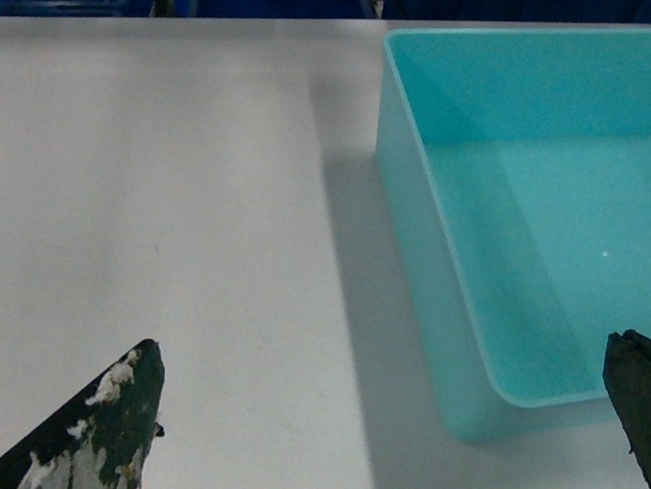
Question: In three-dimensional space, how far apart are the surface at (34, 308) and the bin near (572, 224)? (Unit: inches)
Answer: About 14.2 inches, straight-line.

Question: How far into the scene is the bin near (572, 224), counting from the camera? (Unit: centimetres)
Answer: Around 38.7 centimetres.

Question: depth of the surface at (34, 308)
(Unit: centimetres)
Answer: Roughly 32.5 centimetres.

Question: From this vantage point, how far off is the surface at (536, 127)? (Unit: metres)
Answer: 0.421 metres.

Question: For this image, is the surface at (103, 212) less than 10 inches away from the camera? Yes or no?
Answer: No

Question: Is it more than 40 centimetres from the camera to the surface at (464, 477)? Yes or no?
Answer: No

